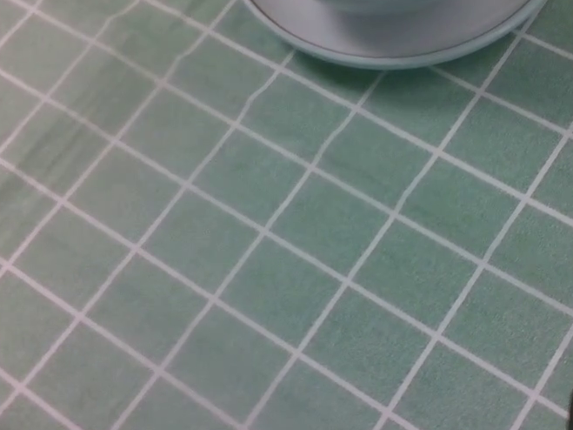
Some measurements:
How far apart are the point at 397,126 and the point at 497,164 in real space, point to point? 53 mm
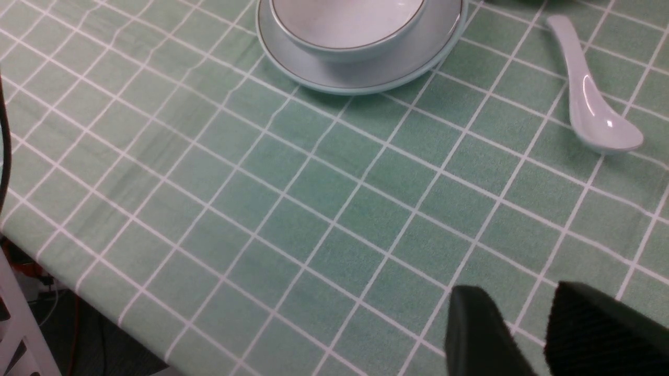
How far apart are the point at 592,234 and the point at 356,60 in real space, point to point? 219 mm
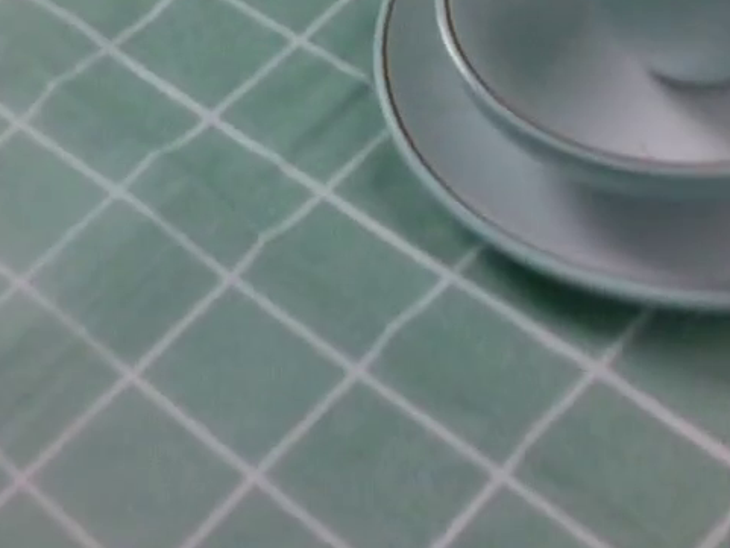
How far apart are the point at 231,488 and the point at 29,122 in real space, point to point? 144 mm
